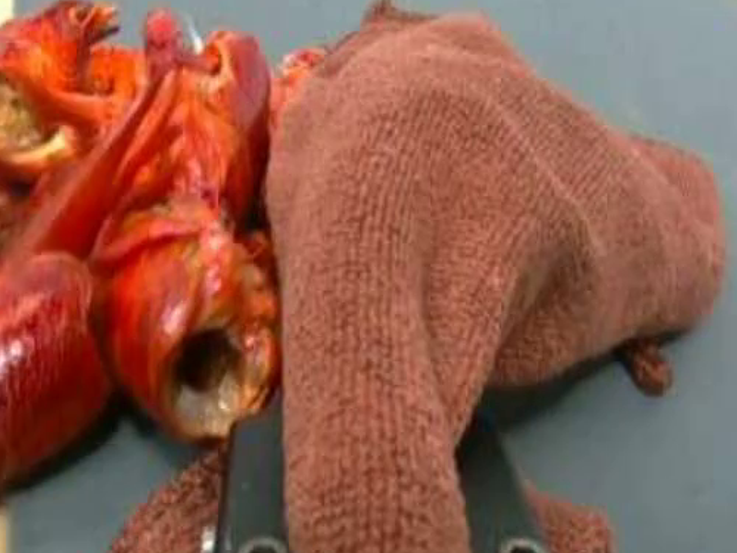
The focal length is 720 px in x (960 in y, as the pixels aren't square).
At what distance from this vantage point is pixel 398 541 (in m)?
0.083

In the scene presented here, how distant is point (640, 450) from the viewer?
15.6 centimetres

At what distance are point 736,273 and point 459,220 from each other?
134mm

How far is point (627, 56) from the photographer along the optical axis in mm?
342

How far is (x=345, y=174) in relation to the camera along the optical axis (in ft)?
0.383

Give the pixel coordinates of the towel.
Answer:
(407, 331)

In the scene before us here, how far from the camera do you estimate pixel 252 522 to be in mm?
95

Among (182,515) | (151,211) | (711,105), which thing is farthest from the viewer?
(711,105)

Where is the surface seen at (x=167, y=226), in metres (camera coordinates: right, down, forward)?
(-0.040, -0.007, 0.138)

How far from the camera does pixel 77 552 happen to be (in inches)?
4.55

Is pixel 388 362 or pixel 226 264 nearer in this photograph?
pixel 388 362

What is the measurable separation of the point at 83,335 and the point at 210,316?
0.077 feet

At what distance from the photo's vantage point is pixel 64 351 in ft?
0.400

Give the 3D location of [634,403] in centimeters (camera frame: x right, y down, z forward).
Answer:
(6.0, 2.2, 16.7)

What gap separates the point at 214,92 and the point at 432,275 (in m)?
0.075

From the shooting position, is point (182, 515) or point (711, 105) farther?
point (711, 105)

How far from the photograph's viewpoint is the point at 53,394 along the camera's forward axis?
0.121m
